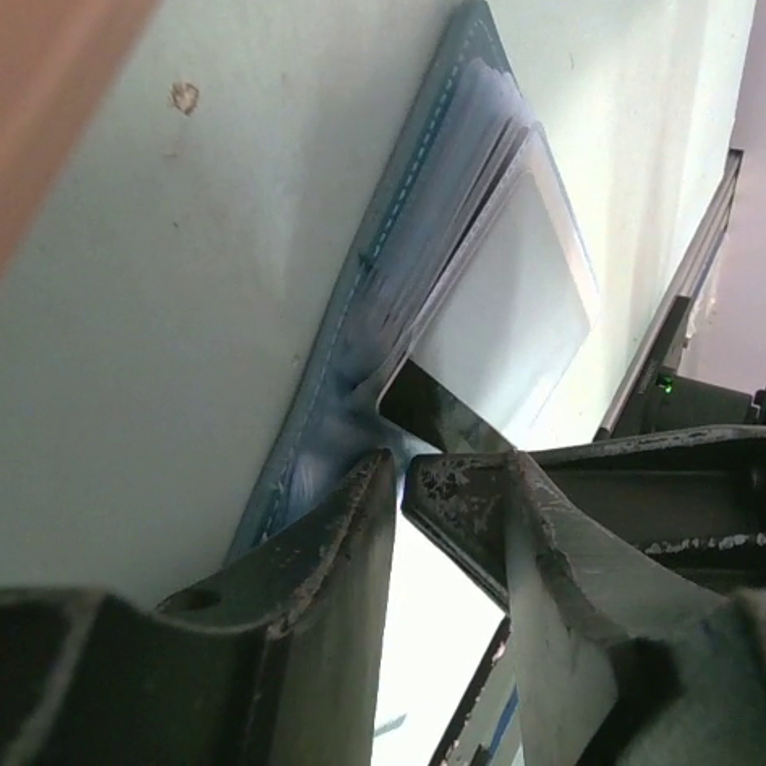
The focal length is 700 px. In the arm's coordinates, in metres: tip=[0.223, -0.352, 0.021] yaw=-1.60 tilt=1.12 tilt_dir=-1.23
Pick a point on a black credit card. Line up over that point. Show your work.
Black credit card: at (439, 413)
Going straight down, the gripper lands at: (445, 462)
Gap right in the image ≈ 0.006 m
Gap up in the image ≈ 0.007 m
Image right, in the arm's axes = (cos(yaw), sin(yaw)) = (cos(-1.60), sin(-1.60)) = (-0.029, -1.000)
Image up, in the arm's axes = (-sin(yaw), cos(yaw)) = (1.000, -0.029)
Move = gap right · image right + gap up · image up = 0.006 · (-0.029, -1.000) + 0.007 · (1.000, -0.029) = (0.007, -0.006) m
Goal = tip + move = (0.223, -0.352) + (0.007, -0.006) = (0.230, -0.358) m
Distance to move = √(0.007² + (-0.006)²) = 0.009 m
Lined up before moving (within 0.02 m)? 0.009 < 0.02, so yes
